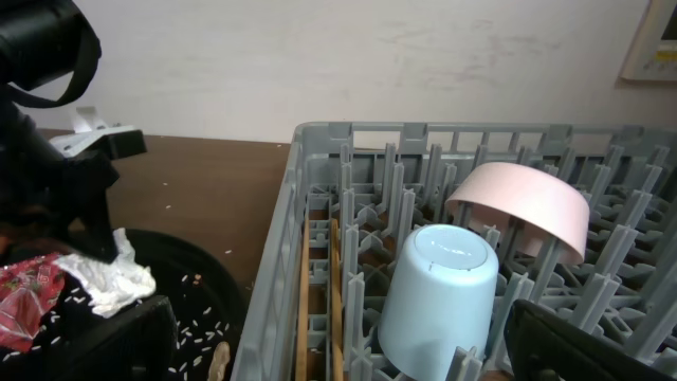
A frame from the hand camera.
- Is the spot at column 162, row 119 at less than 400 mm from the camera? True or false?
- false
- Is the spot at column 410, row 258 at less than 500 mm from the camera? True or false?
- true
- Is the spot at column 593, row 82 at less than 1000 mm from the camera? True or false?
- true
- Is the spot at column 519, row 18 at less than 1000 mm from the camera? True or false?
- true
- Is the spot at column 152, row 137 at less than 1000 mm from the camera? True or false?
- true
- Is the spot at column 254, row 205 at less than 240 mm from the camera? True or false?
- false
